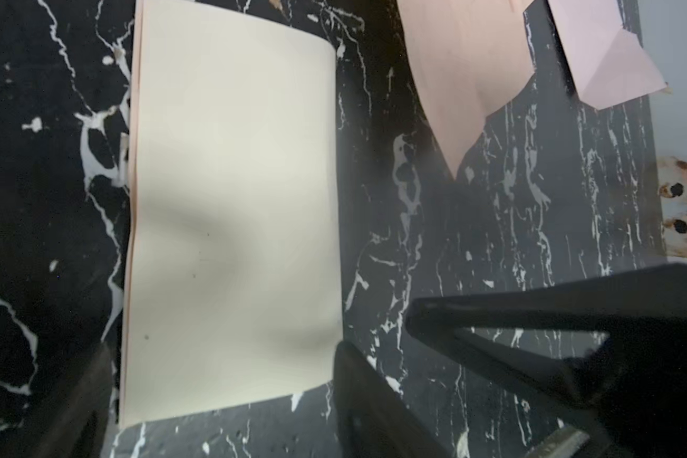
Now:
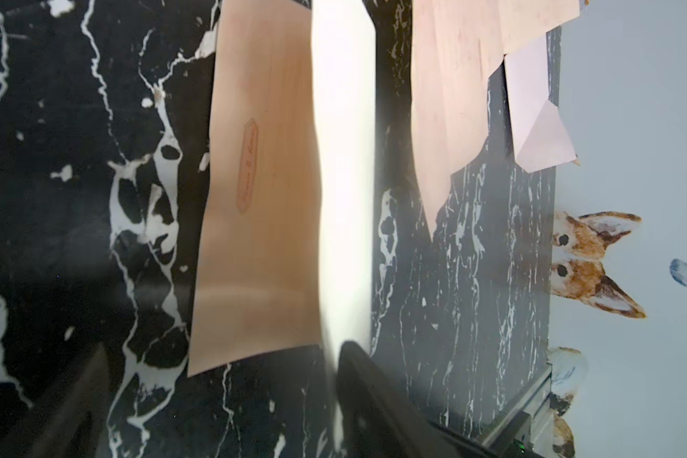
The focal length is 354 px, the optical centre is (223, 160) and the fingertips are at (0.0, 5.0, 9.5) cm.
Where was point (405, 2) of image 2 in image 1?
out of view
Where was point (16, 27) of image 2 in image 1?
out of view
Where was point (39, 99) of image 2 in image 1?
[5, 63]
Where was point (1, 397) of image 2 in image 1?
out of view
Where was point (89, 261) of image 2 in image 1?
[66, 202]
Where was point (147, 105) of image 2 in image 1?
[108, 62]
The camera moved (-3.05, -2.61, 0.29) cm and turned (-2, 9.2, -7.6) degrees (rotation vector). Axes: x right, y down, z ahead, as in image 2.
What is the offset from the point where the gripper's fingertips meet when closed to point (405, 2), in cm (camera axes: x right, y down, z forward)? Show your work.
Match in image 1: out of view, so can't triangulate
Depth by eye ≈ 22.5 cm
Right of the camera ≈ 11.6 cm
Down from the camera ≈ -9.4 cm
Offset = (right, down, depth) − fingertips = (11.6, -9.4, 22.5) − (0.0, 5.0, 9.5) = (11.6, -14.4, 13.0) cm
If I closed now, would that point be between the fingertips? no
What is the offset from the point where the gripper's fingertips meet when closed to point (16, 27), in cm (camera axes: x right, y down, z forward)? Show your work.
Match in image 1: out of view, so can't triangulate
Depth by eye ≈ 8.9 cm
Right of the camera ≈ -5.2 cm
Down from the camera ≈ -3.1 cm
Offset = (right, down, depth) − fingertips = (-5.2, -3.1, 8.9) − (0.0, 5.0, 9.5) = (-5.2, -8.1, -0.6) cm
If I closed now, would that point be between the fingertips? no
